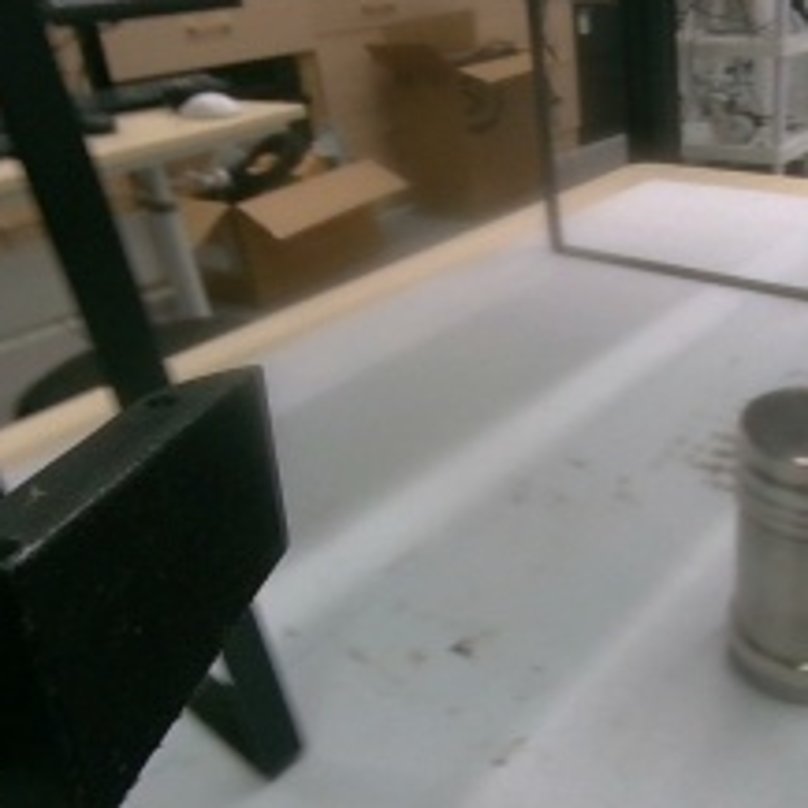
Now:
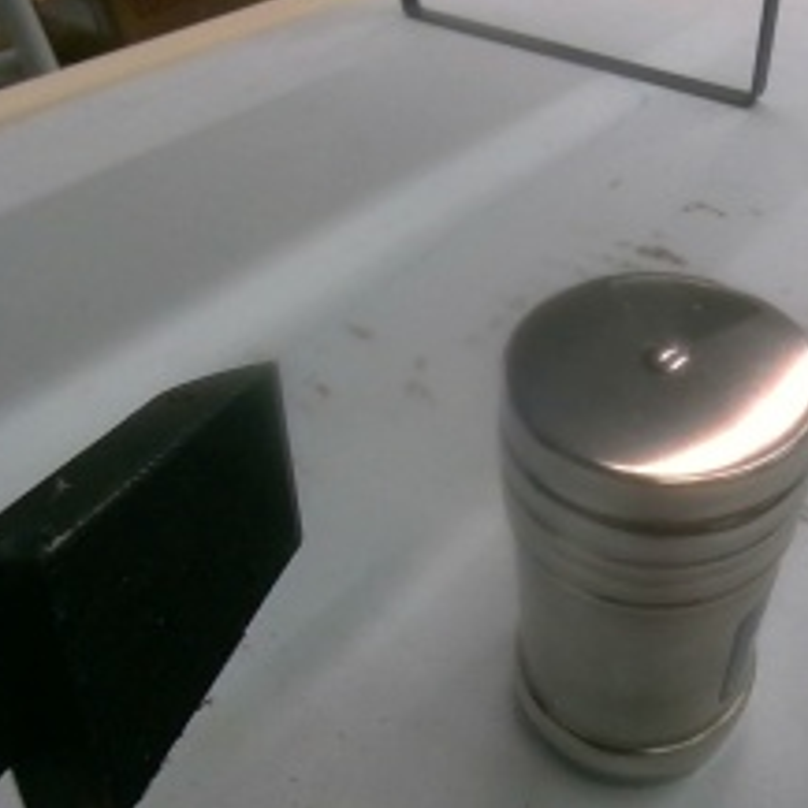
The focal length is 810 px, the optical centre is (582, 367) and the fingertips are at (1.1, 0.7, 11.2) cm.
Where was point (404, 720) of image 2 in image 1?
[662, 673]
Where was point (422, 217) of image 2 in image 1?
[601, 389]
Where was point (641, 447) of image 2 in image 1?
out of view
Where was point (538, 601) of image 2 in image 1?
[756, 560]
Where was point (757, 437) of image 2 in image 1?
out of view
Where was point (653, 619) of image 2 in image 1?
out of view
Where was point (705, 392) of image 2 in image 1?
out of view
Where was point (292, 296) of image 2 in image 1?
[524, 443]
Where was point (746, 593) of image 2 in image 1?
out of view
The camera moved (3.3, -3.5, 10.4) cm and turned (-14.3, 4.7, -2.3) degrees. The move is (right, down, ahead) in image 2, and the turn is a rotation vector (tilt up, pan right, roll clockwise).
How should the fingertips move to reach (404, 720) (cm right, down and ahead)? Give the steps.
Same point in image 1: (662, 673)
Lens distortion: small
With the camera's turn undone = (662, 673) rotated by (14.3, -4.7, 2.3) degrees = (585, 458)
Shift in y = 458 - 720 = -262 px
Pixels from centre = 458 - 367 = 91 px
Depth = (focal length * move down - pixels from centre * move ahead) / shift = (810 * (-3.5) - 91 * 10.4) / (-262) = (-2835 - 946.4) / (-262) = -3781.4 / (-262) = 14.4 cm
Right of the camera = (x - centre x) * depth / focal length = (404 - 582) * 14.4 / 810 = -3.2 cm
Down from the camera = (y - centre y) * depth / focal length = (720 - 367) * 14.4 / 810 = 6.3 cm
Offset = (right, down, depth) - fingertips = (-3.2, 6.3, 14.4) - (1.1, 0.7, 11.2) = (-4.3, 5.6, 3.2) cm
Would closing now pinch that exact spot? no
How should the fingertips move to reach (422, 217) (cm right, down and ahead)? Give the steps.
Same point in image 1: (601, 389)
Lens distortion: small
With the camera's turn undone = (601, 389) rotated by (14.3, -4.7, 2.3) degrees = (537, 183)
Shift in x = 537 - 422 = 115 px
Pixels from centre = 537 - 582 = -45 px
Depth = (focal length * move right - pixels from centre * move ahead) / shift = (810 * 3.3 - (-45) * 10.4) / 115 = (2673 - (-468)) / 115 = 3141 / 115 = 27.3 cm
Right of the camera = (x - centre x) * depth / focal length = (422 - 582) * 27.3 / 810 = -5.4 cm
Down from the camera = (y - centre y) * depth / focal length = (217 - 367) * 27.3 / 810 = -5.1 cm
Offset = (right, down, depth) - fingertips = (-5.4, -5.1, 27.3) - (1.1, 0.7, 11.2) = (-6.5, -5.8, 16.1) cm
Would closing now pinch that exact spot? no
